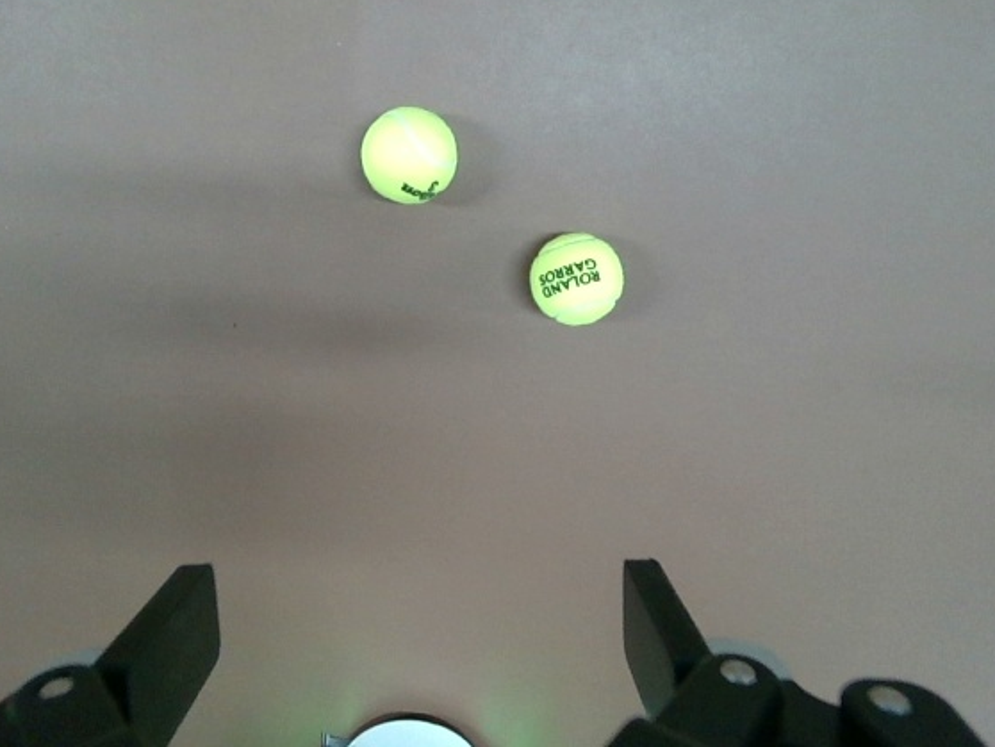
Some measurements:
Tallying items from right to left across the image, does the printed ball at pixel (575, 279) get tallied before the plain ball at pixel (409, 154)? yes
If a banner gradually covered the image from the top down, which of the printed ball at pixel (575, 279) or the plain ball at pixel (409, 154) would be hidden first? the plain ball
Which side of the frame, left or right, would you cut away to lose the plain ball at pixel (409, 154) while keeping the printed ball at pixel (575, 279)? left
